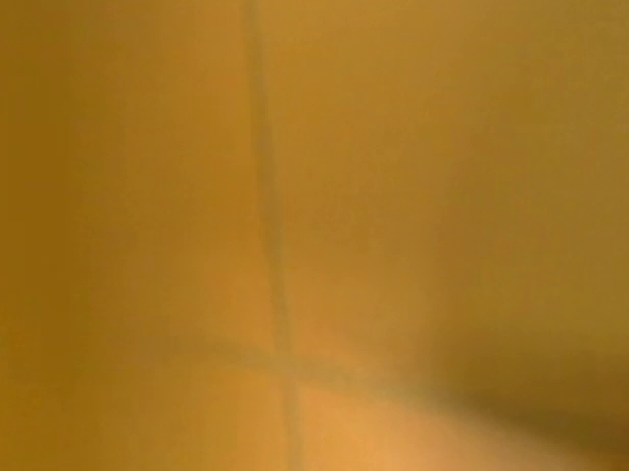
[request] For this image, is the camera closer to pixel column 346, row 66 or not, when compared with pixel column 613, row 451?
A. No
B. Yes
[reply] A
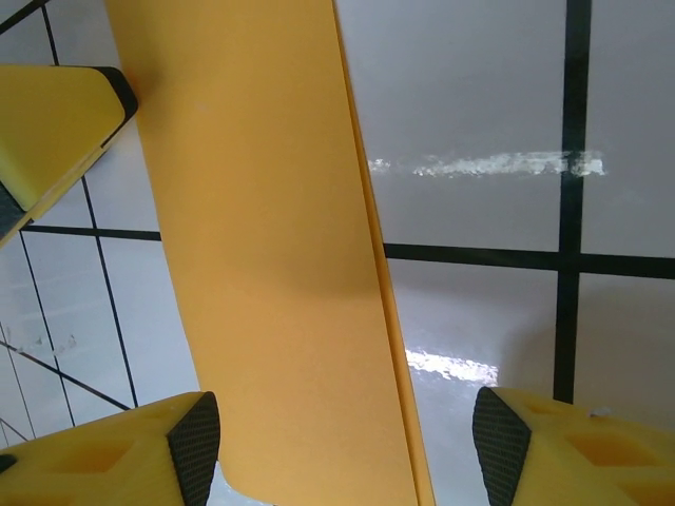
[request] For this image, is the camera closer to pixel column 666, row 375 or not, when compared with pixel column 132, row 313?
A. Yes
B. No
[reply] A
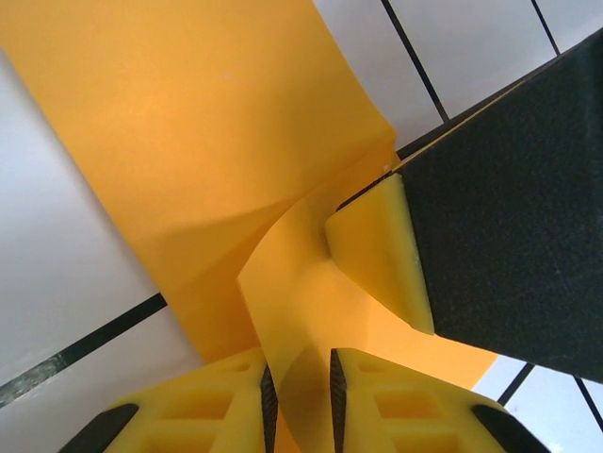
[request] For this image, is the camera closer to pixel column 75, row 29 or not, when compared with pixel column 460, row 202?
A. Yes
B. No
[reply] B
